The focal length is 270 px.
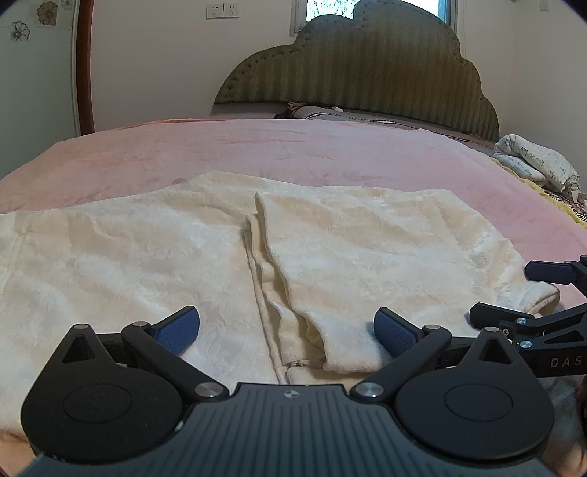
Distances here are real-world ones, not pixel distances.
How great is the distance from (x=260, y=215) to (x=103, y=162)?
0.333m

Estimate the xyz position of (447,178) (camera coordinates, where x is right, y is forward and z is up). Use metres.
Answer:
(0.278, 0.418, 0.122)

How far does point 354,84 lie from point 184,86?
3.041 ft

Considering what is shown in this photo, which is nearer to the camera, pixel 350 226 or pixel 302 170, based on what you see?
pixel 350 226

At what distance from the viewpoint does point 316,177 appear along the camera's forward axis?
1.207 ft

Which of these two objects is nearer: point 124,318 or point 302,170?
point 124,318

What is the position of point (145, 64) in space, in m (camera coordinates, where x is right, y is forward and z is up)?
(-0.753, 1.033, 0.945)

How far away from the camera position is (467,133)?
1.583 metres

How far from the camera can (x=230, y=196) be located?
24.8cm

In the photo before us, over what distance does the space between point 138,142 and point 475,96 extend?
2.099m

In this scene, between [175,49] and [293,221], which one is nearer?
[293,221]

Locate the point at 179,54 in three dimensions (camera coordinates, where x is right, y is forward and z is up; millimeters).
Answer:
(-569, 1055, 988)

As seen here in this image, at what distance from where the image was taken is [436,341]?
8.5 cm

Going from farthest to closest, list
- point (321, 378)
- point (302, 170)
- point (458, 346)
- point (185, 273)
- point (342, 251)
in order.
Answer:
point (302, 170) → point (342, 251) → point (185, 273) → point (321, 378) → point (458, 346)

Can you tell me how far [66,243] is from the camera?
0.604 feet

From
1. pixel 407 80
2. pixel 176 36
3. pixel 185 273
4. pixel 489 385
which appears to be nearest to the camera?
pixel 489 385

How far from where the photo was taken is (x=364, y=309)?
0.167m

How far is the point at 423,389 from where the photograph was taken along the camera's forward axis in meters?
0.058

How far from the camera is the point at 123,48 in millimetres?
935

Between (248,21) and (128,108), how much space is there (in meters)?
0.781

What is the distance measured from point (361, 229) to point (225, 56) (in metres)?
1.372

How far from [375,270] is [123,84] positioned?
155.5 centimetres

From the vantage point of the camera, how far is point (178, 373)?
0.224ft
